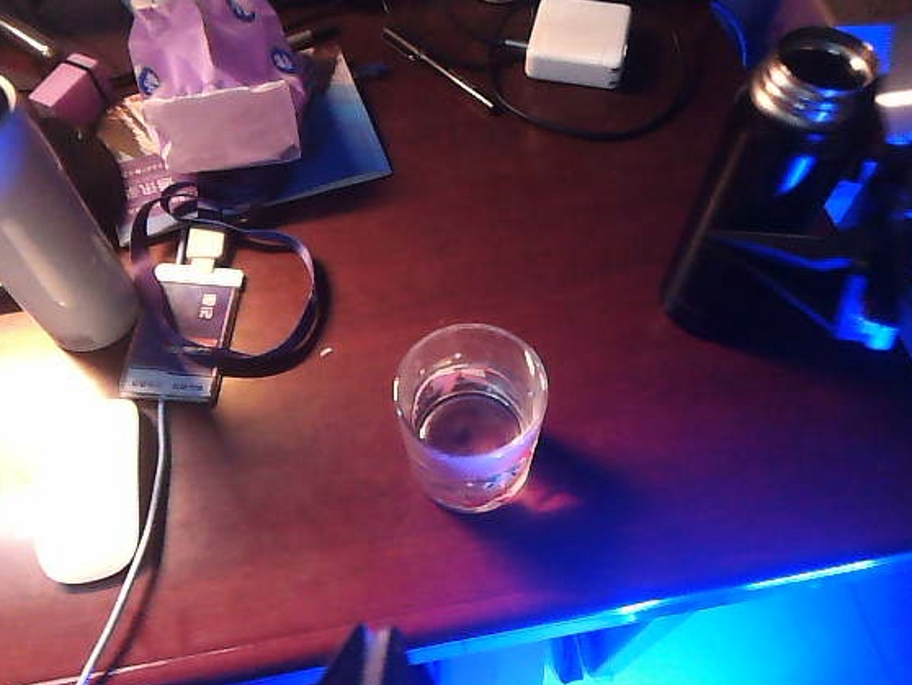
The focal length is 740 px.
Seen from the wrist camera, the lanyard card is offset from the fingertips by 17 centimetres to the left.
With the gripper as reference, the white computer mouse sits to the left.
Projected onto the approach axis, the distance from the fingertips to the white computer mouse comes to 28 centimetres.
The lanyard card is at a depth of 50 centimetres.
